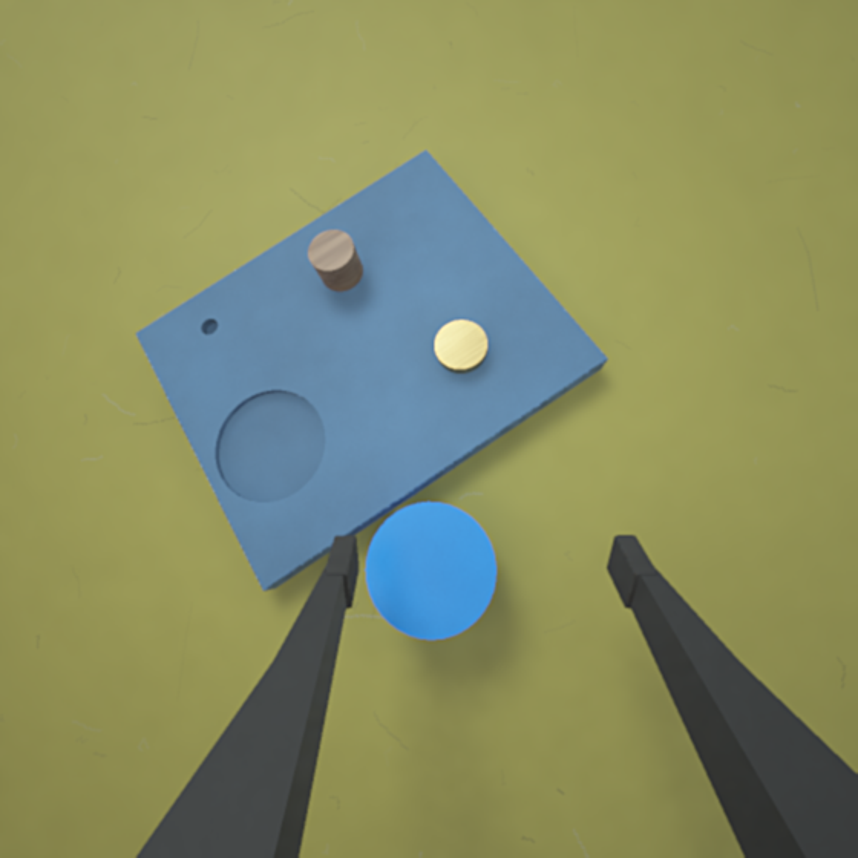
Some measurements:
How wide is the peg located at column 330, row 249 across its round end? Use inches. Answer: 0.9in
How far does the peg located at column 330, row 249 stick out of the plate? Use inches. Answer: 0.7in
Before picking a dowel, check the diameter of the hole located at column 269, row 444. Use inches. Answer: 2.1in
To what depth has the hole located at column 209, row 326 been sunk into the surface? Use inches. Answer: 0.2in
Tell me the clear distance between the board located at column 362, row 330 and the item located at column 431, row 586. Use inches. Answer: 0.3in
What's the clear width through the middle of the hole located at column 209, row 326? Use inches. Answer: 0.4in
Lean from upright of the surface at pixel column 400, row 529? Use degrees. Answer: 90°
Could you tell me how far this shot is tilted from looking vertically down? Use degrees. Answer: 16°
